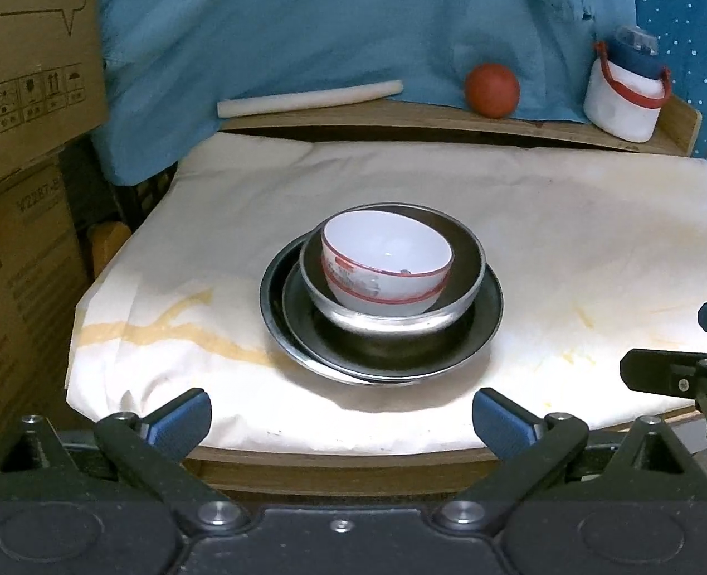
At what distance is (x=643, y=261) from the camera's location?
394 mm

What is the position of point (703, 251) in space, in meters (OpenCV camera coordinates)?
(0.456, -0.049, 0.403)

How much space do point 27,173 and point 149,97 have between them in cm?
14.0

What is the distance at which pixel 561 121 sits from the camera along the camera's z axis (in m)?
0.486

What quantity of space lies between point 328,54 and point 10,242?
16.67 inches

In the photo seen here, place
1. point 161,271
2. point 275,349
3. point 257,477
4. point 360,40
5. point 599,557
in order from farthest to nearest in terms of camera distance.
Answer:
point 360,40 > point 161,271 > point 275,349 > point 257,477 > point 599,557

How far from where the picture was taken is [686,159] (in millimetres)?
442

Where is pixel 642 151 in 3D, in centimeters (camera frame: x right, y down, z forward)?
(40.9, -19.2, 46.8)

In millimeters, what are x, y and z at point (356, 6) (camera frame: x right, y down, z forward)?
(6, -347, 437)

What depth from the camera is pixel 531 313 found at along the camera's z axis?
0.354 meters

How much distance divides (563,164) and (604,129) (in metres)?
0.083

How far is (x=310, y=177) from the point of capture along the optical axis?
50.4 cm

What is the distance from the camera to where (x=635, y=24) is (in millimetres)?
407

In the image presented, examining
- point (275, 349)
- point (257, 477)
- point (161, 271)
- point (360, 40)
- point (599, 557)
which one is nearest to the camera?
point (599, 557)

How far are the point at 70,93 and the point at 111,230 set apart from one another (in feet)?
0.498

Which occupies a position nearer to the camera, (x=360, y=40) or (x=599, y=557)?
(x=599, y=557)

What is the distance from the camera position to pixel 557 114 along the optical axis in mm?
487

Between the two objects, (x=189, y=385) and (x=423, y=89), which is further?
(x=423, y=89)

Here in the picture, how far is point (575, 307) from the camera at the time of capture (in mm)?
356

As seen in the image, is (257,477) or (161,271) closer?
(257,477)

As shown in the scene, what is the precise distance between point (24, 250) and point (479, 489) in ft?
1.139

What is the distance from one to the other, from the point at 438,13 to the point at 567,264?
345 mm

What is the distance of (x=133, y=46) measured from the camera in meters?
0.273
